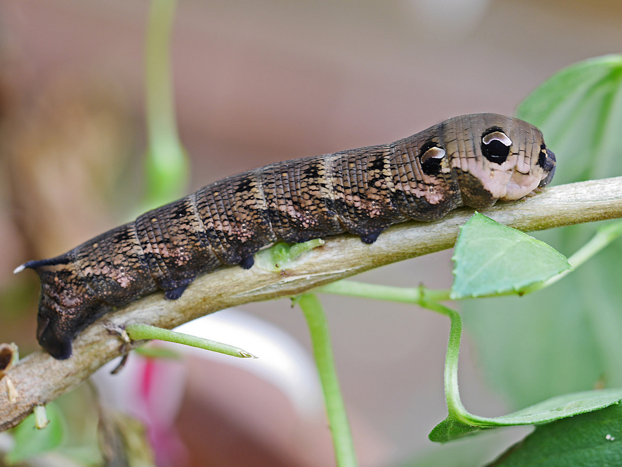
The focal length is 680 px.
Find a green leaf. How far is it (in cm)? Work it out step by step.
Position in the image: (500, 260)
Opposite edges: (453, 258), (567, 262)
Apparent size = √((567 - 453)² + (262 - 258)²) = 114 px
True size ≈ 1.5 cm
Depth = focal length · true size / apparent size = 680 · 1.5 / 114 = 8.9 cm
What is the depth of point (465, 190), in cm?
12.8
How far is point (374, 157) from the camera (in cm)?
13.6
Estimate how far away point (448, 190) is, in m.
0.129
